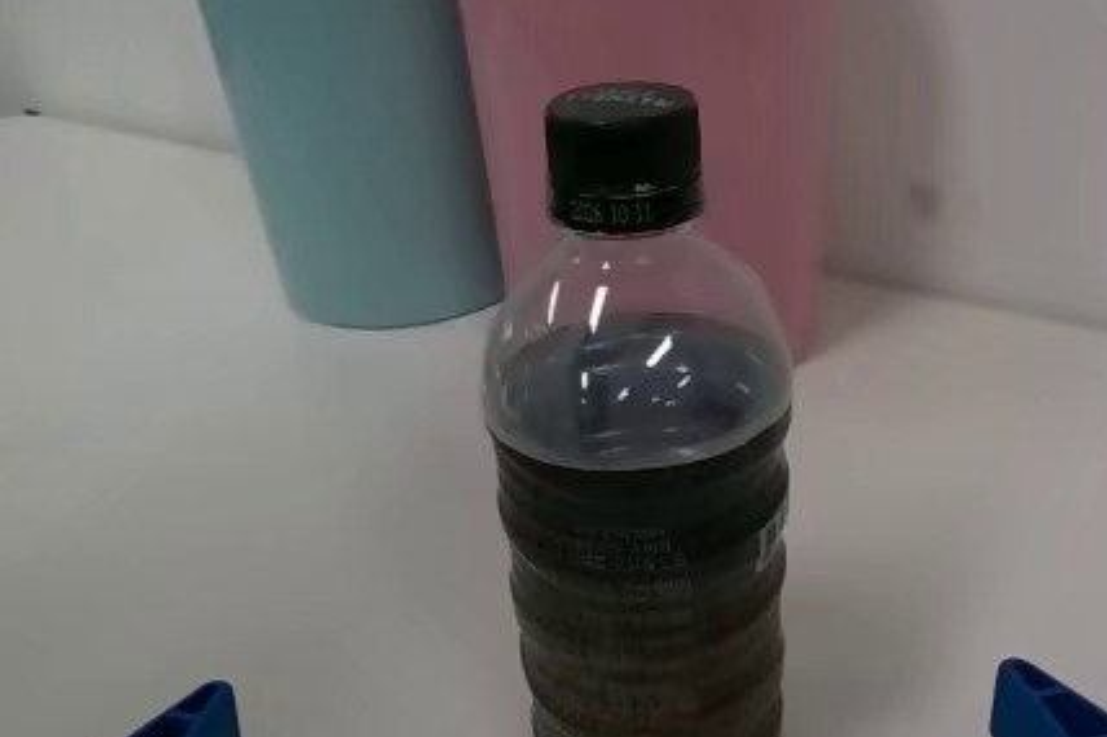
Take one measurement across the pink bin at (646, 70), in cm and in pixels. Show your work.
True size ≈ 14.1 cm
Edges: (471, 62), (828, 79)
Apparent size = √((828 − 471)² + (79 − 62)²) = 357 px
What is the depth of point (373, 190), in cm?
47.6
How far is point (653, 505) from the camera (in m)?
0.208
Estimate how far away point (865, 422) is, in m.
0.418
